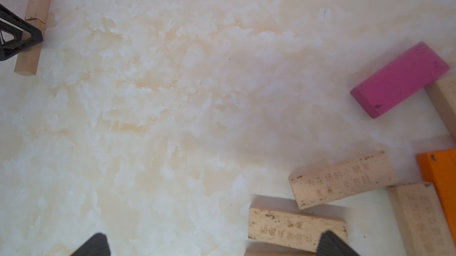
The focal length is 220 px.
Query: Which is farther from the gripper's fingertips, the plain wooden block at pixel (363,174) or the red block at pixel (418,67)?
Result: The red block.
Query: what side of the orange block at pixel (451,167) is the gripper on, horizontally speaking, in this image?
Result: Left.
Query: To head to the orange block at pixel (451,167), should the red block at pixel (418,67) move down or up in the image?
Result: Down.
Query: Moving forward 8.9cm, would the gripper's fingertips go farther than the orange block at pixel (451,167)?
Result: Yes.
